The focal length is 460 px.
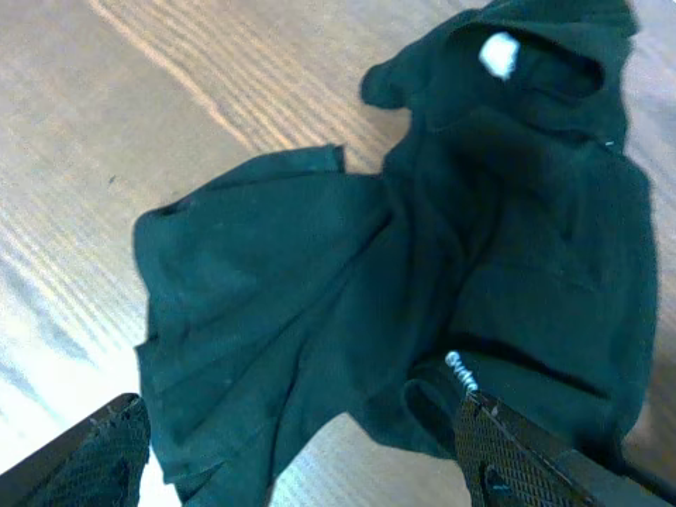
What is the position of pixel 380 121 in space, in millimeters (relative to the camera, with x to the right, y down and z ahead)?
(33, -105, 367)

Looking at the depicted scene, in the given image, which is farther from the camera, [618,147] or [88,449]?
[618,147]

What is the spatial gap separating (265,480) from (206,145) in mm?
248

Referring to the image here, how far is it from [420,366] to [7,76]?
1.278 feet

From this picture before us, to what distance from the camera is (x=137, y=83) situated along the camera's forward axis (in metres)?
0.356

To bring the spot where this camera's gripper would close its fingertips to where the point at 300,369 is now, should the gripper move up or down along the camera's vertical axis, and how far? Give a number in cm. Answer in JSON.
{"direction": "down", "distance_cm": 4.4}

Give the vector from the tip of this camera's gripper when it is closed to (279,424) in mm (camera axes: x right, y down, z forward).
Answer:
(-32, 81, 210)

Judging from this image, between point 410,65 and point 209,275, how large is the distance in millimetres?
217

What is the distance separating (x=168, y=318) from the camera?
31.4 centimetres

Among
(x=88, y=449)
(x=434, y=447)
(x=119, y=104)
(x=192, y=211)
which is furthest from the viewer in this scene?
(x=119, y=104)

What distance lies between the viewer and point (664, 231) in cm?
36.8

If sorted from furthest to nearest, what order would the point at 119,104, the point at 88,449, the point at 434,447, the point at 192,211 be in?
the point at 119,104 → the point at 192,211 → the point at 434,447 → the point at 88,449

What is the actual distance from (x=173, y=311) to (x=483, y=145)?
0.247m

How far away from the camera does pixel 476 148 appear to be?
32.9 centimetres

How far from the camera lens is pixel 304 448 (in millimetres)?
313

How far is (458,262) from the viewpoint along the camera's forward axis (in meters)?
0.324

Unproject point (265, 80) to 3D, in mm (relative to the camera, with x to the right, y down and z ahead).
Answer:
(-59, -139, 366)

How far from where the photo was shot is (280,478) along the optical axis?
308 millimetres

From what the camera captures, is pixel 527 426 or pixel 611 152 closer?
pixel 527 426

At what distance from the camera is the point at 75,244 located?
0.326 metres

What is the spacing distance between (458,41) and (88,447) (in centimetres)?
34.8

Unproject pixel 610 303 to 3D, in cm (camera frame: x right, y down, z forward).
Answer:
(18.5, 3.4, 32.4)

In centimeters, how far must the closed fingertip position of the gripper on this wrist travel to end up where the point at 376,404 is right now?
22.4

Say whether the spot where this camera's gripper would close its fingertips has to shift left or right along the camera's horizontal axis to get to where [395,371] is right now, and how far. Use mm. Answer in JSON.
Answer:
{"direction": "right", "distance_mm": 45}

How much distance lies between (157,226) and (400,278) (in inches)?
6.97

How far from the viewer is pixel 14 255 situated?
1.051 feet
